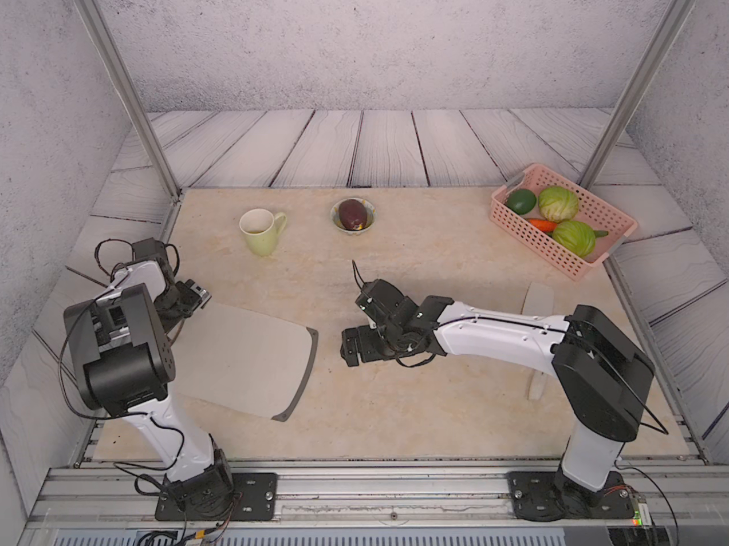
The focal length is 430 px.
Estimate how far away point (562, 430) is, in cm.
81.9
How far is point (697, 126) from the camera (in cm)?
85.6
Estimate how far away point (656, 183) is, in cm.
98.2
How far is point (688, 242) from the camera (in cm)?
88.6
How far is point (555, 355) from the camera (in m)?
0.483
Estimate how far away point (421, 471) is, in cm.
77.8
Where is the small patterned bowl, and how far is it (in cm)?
(353, 216), 108.9 cm
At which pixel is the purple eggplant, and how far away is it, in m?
(353, 213), 1.100 m
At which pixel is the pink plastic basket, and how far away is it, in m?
(594, 209), 1.113 m
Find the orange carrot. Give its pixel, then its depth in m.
(548, 228), 1.022 m
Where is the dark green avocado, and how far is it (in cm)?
(521, 201), 115.1 cm
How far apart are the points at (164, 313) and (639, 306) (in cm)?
106.5
